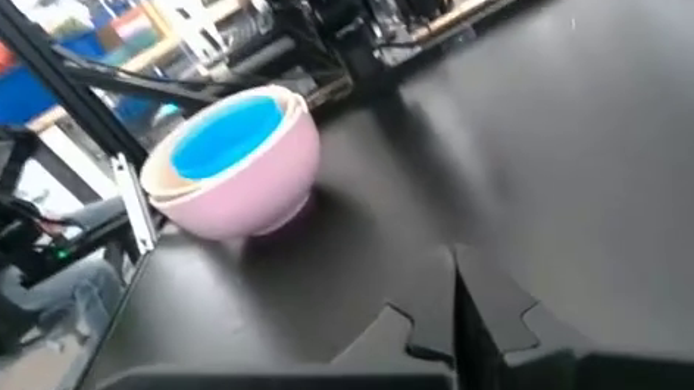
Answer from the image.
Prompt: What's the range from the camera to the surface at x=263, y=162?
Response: About 455 mm.

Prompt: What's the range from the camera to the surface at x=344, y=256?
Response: About 426 mm.

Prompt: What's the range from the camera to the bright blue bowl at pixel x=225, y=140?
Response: About 577 mm.

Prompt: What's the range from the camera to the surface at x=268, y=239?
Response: About 539 mm.

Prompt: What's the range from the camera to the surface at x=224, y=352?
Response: About 404 mm.

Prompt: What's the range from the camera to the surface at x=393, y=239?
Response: About 408 mm.

